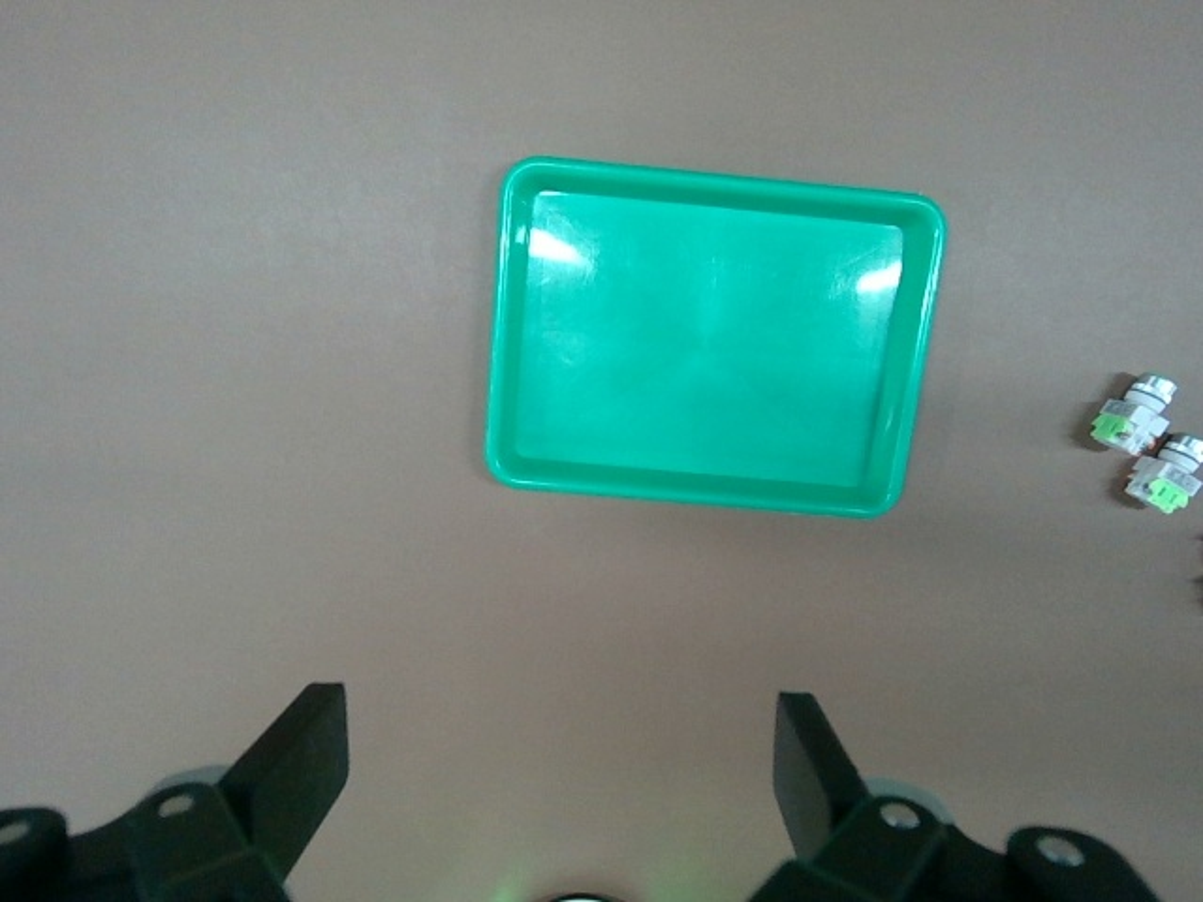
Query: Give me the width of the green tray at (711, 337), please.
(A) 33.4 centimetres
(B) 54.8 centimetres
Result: (A) 33.4 centimetres
